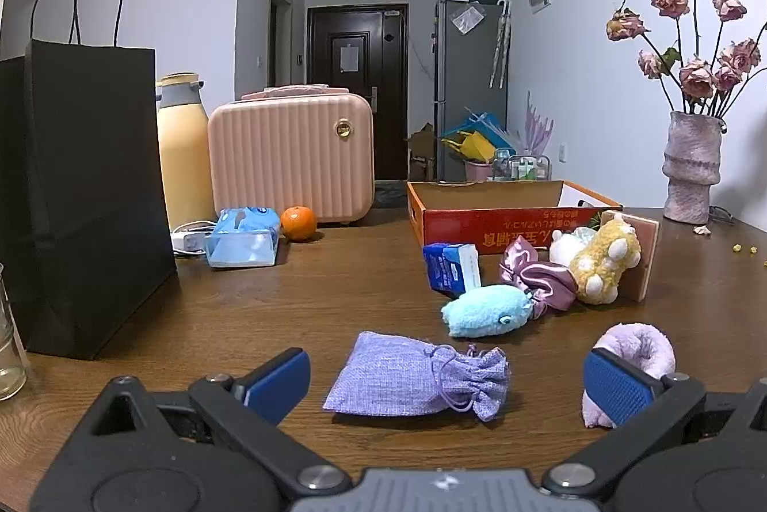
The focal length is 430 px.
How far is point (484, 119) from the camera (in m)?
2.906
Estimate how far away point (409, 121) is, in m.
4.981
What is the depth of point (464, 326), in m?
0.408
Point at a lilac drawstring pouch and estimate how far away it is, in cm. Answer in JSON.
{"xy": [419, 383], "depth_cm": 29.6}
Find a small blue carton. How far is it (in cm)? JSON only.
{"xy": [451, 268], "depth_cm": 48.0}
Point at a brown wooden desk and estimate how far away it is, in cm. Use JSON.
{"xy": [336, 288], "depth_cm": 52.7}
